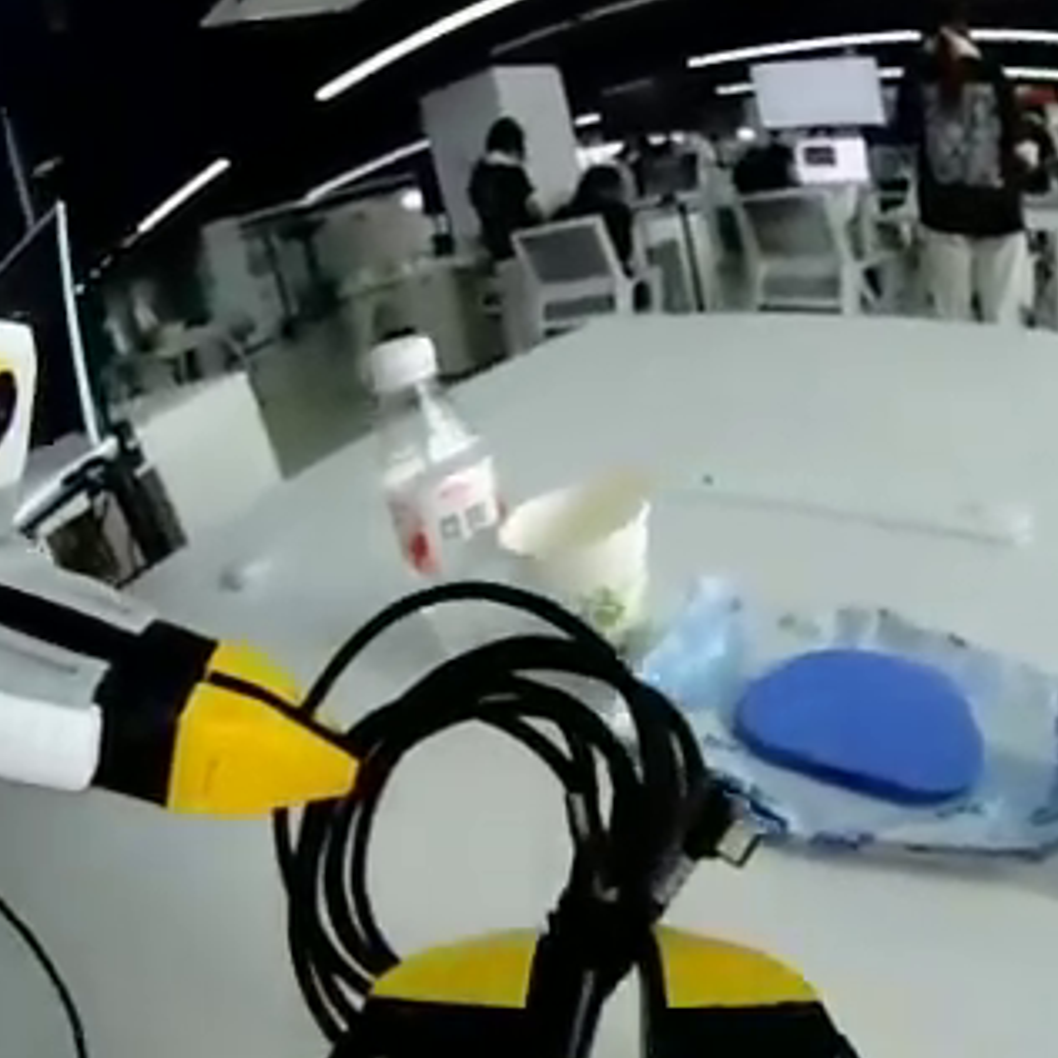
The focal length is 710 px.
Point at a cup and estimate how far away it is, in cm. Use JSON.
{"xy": [584, 520], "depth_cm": 35.8}
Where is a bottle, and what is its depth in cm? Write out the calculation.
Location: (436, 463)
Edge pixels: (382, 464), (484, 444)
Span in pixels = sqrt((484 - 382)**2 + (464 - 444)**2) = 104 px
Real span ~ 5.1 cm
Distance from the camera = focal length * real span / span in pixels = 710 * 5.1 / 104 = 34.8 cm
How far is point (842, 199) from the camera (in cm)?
214.2
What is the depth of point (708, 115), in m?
2.817
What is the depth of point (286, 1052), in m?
0.210
